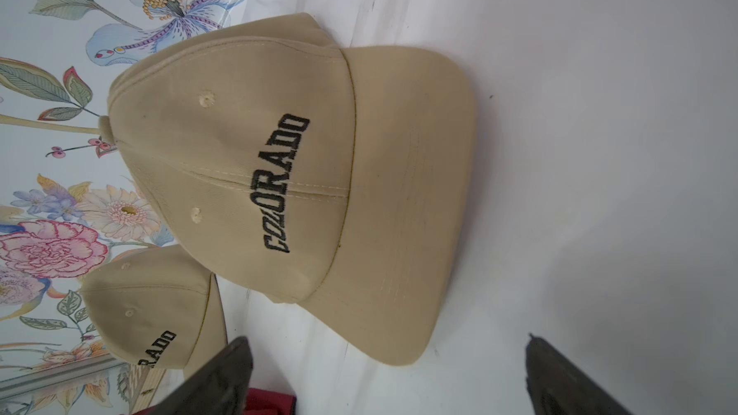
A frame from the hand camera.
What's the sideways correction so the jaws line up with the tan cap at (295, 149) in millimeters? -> 52 left
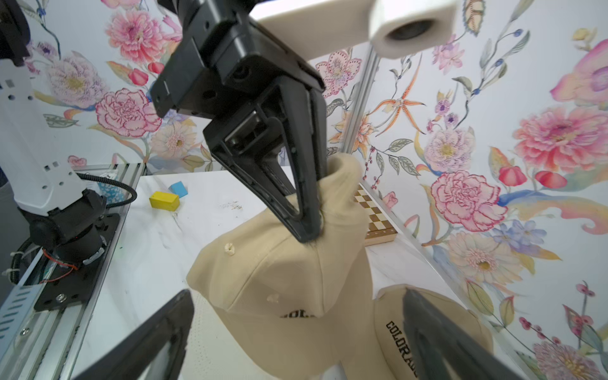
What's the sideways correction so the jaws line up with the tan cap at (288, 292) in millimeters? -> 6 left
